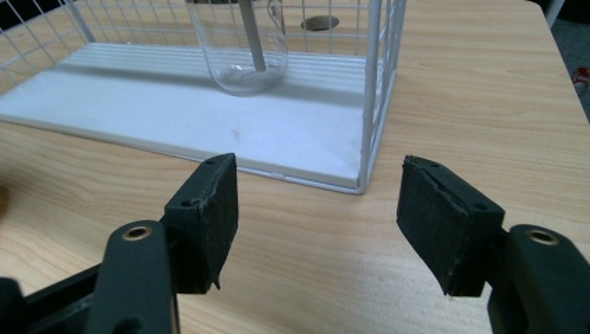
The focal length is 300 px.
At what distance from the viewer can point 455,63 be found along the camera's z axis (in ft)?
0.947

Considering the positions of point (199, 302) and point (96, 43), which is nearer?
point (199, 302)

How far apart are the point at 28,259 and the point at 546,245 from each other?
0.864 feet

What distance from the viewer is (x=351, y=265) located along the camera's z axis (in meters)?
0.165

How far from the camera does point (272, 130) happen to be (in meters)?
0.227

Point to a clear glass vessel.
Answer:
(237,45)

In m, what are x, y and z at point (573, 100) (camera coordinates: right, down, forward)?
(0.217, -0.051, 0.233)

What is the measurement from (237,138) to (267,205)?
0.191ft

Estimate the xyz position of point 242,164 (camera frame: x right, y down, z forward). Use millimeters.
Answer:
(-37, -1, 215)

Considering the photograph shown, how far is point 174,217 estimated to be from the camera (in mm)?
71

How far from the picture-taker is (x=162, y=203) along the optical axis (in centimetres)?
21.2

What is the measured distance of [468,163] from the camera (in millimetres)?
204

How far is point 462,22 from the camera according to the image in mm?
343

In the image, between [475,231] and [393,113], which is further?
[393,113]

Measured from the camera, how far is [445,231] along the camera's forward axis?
0.256ft

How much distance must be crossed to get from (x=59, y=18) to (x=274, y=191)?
0.592 m

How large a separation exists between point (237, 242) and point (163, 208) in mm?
64
